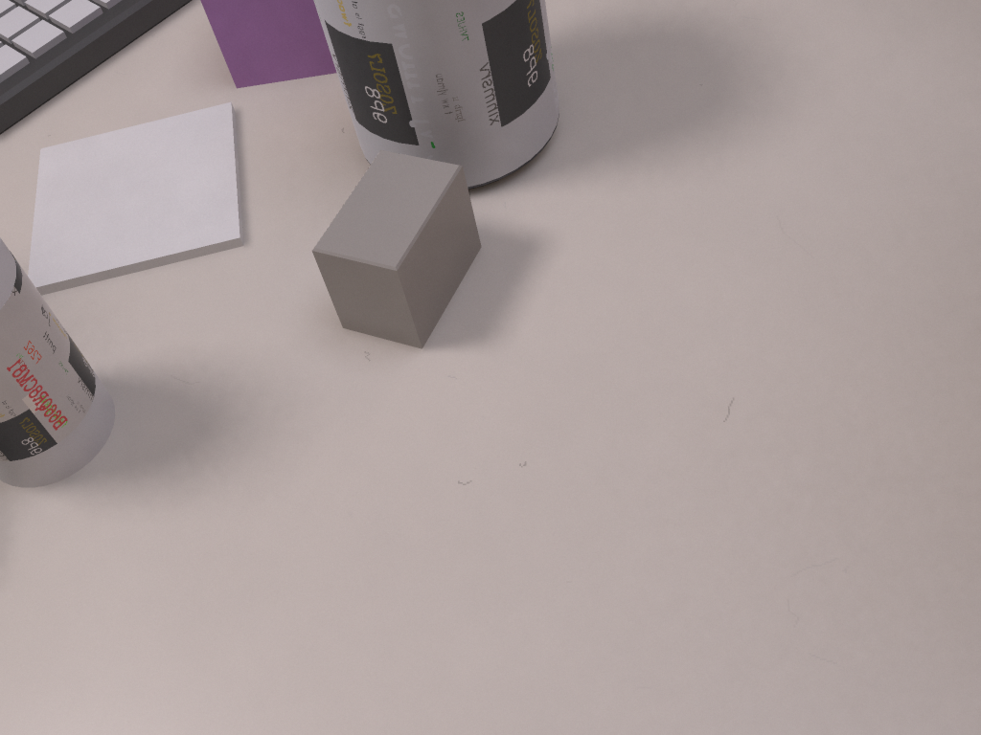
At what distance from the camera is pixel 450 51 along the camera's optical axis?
355mm

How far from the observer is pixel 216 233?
0.41 m

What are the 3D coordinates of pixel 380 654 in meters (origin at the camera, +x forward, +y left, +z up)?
(0.303, 0.029, -0.075)

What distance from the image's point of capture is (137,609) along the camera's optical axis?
0.32m

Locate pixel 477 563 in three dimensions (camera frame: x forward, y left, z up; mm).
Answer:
(315, 4, -53)

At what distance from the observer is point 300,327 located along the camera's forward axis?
378mm

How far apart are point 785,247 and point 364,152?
0.496 ft

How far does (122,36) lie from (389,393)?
233 millimetres

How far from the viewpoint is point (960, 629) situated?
0.28m

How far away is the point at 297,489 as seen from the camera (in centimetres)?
33.9

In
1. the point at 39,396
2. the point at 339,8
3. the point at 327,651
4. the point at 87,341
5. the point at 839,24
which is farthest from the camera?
the point at 839,24

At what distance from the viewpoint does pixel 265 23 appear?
17.28 inches

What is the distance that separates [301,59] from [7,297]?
18.4cm

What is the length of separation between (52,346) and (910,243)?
0.852 feet

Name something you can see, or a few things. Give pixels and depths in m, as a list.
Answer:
- tile (136,199): 0.423 m

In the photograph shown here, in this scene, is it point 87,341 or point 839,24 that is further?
point 839,24

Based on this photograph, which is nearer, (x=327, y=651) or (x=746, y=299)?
(x=327, y=651)

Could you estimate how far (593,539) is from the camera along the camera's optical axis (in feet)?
1.03
